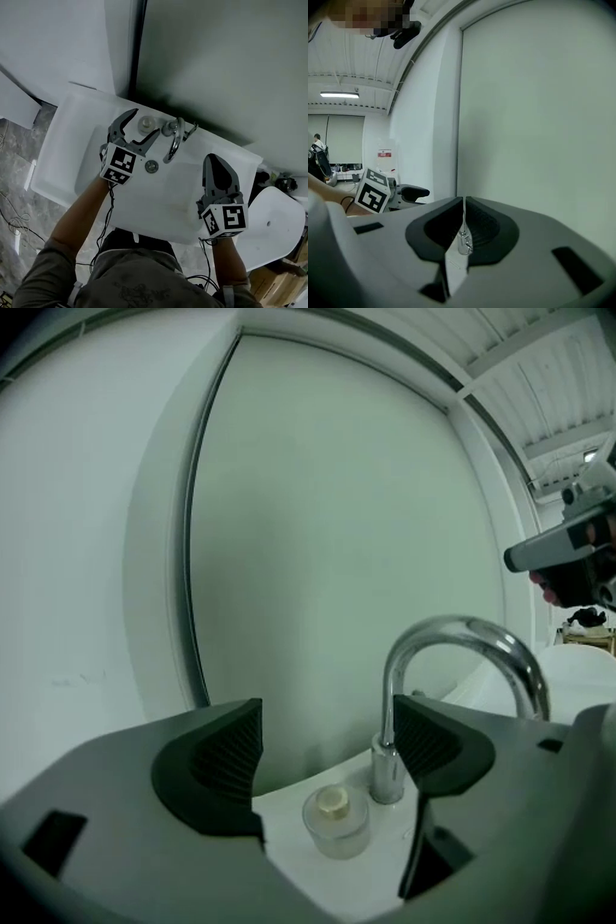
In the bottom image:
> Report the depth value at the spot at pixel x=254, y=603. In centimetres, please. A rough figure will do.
About 32 cm from the camera.
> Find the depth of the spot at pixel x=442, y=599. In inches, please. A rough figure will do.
The depth is 20 in.
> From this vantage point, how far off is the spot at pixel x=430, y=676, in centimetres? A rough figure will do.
Somewhere near 49 cm.
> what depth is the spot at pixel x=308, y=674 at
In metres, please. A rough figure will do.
Maybe 0.36 m.
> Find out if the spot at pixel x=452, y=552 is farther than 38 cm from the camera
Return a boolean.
true
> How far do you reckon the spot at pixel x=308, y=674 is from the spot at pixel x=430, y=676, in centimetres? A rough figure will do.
Close to 42 cm.
